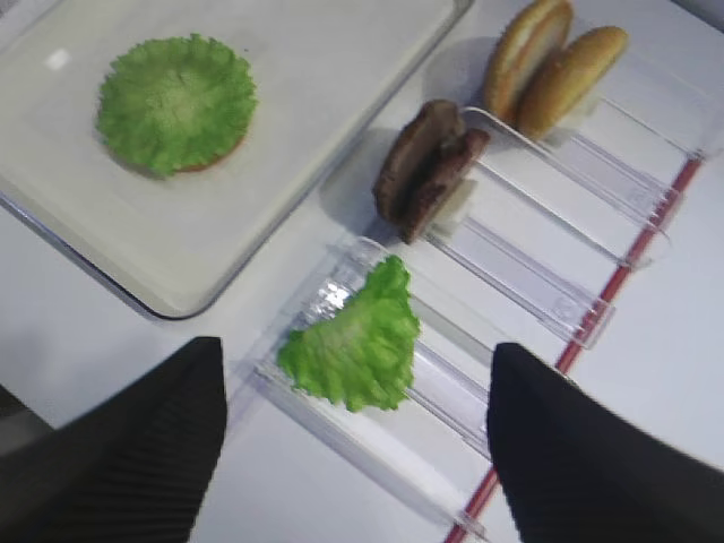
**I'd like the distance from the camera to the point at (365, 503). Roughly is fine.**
Somewhere near 14 in.

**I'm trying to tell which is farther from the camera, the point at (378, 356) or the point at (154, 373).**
The point at (378, 356) lies farther out.

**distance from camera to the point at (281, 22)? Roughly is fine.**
Approximately 18 in.

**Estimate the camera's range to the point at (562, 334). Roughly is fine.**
The camera is 16 in from the point at (562, 334).

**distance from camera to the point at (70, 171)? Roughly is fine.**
About 16 in from the camera.

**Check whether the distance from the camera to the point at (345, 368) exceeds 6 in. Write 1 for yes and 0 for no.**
1

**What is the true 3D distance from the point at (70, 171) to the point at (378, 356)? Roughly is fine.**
I'd say 11 in.

